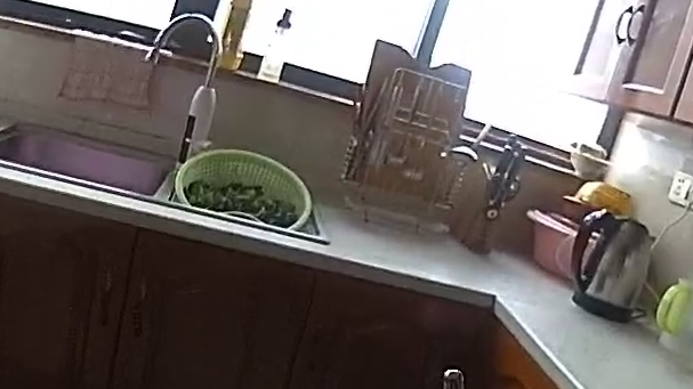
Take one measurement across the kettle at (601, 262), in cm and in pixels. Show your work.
Actual size: about 18.6 cm
Opposite edges: (572, 252), (647, 278)
Apparent size = sqrt((647 - 572)^2 + (278 - 252)^2) = 79 px
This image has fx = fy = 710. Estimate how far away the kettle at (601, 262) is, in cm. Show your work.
Depth = focal length * actual size / apparent size = 710 * 18.6 / 79 = 167.2 cm
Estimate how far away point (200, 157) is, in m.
1.505
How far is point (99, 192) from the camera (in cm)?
121.6
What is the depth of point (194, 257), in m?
1.263
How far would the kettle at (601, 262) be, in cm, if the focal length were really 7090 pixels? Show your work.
Depth = focal length * actual size / apparent size = 7090 * 18.6 / 79 = 1669.3 cm
